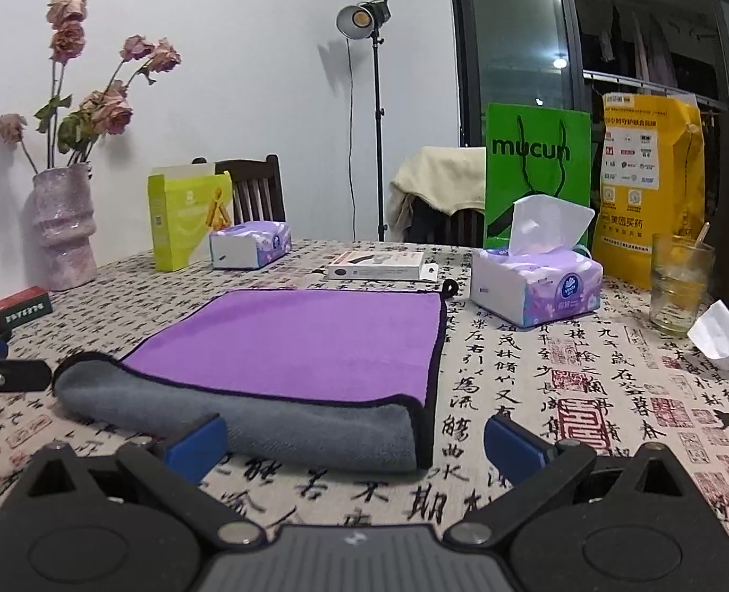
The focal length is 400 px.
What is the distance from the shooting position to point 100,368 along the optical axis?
10.46 inches

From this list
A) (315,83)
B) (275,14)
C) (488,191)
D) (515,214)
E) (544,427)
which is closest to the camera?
(544,427)

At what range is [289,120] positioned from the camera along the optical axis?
4.889 feet

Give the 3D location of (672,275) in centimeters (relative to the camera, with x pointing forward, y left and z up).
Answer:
(34.2, -34.4, 3.0)

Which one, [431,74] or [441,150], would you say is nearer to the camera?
[441,150]

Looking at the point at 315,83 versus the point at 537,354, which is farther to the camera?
the point at 315,83

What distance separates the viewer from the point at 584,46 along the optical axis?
92.66 inches

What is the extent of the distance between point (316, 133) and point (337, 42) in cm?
57.4

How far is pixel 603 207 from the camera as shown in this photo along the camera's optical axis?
546 mm

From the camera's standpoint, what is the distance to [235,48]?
1117 millimetres

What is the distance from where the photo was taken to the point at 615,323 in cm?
38.0

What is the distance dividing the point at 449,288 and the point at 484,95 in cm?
185.4

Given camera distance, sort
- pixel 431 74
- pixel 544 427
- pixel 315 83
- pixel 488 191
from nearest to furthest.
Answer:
pixel 544 427, pixel 488 191, pixel 315 83, pixel 431 74

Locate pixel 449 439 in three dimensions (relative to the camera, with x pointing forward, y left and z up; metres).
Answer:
(0.228, -0.053, -0.088)

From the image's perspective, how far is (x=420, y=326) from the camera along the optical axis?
15.22 inches

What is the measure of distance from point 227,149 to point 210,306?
91.8cm

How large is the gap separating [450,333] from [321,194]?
1511 mm

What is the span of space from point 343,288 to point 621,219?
1.471 ft

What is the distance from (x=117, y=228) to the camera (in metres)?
0.828

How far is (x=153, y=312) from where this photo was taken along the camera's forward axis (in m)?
0.466

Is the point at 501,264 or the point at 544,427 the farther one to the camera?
the point at 501,264

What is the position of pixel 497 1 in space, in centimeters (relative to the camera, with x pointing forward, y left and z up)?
(164.4, -73.5, 164.5)

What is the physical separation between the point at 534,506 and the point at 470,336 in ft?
1.034
